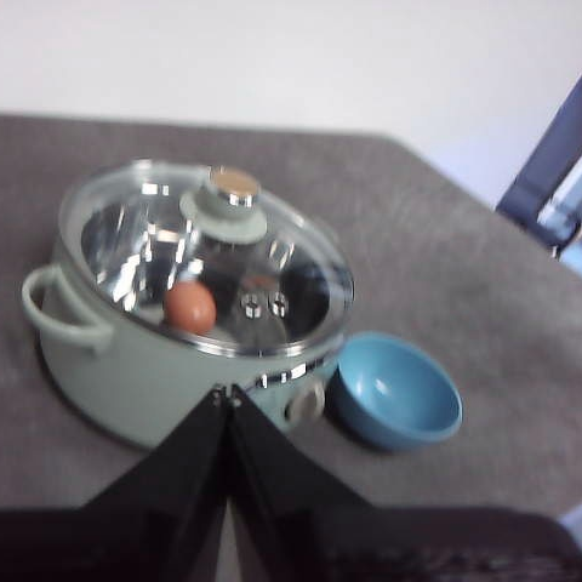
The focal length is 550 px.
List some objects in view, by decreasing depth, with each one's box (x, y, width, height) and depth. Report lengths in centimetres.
blue bowl: [333, 332, 129, 119], 54.3 cm
glass pot lid: [59, 160, 294, 196], 52.8 cm
pale green cooking pot: [22, 160, 331, 286], 52.6 cm
brown egg: [164, 281, 53, 54], 46.0 cm

